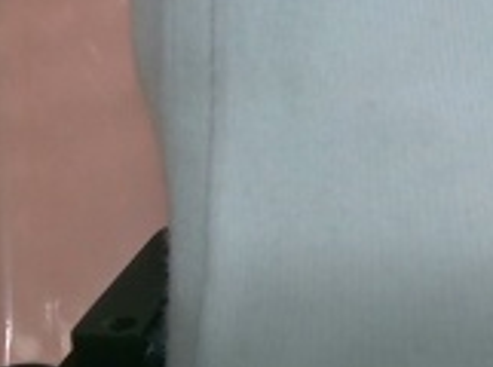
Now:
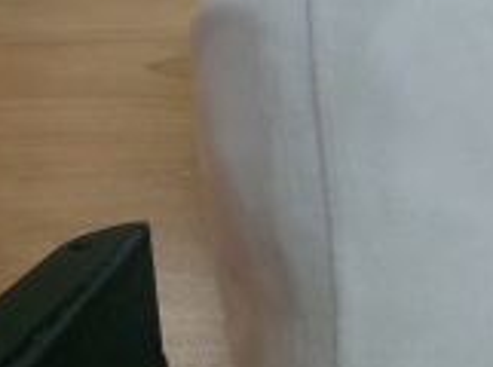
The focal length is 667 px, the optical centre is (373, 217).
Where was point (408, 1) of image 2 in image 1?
out of view
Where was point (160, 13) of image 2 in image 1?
out of view
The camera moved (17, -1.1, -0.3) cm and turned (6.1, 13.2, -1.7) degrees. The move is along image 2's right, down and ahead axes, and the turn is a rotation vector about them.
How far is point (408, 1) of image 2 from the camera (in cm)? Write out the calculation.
Match in image 1: out of view, so can't triangulate
Depth ≈ 10.1 cm
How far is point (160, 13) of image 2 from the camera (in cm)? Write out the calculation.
Match in image 1: out of view, so can't triangulate
Depth ≈ 21.2 cm
